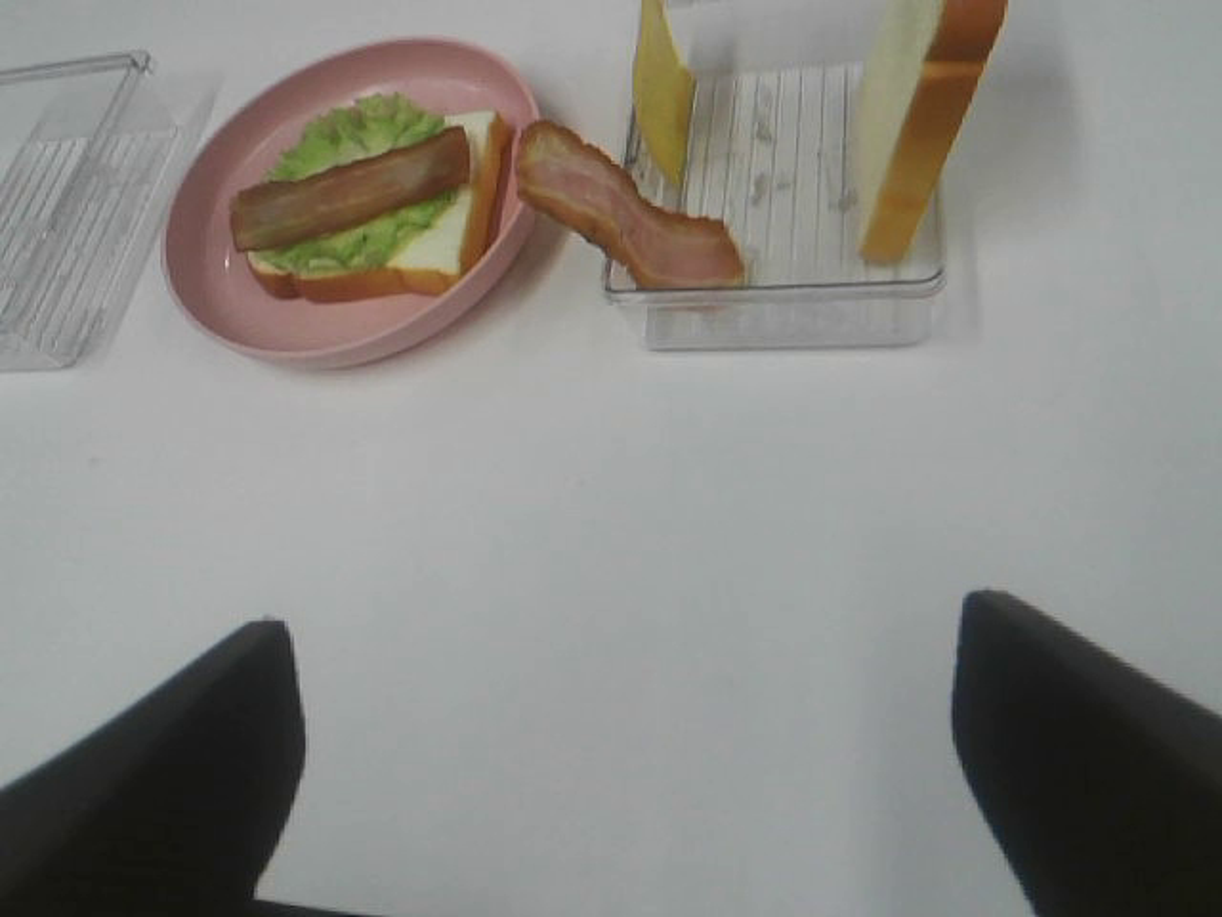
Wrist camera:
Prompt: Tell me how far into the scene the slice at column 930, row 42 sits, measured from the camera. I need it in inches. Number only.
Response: 12.5

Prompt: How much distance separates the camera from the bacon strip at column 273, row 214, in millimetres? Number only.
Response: 468

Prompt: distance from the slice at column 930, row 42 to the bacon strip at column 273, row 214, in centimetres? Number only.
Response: 31.0

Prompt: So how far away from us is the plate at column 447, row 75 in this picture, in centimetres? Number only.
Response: 52.4

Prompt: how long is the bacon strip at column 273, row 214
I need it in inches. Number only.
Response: 4.8

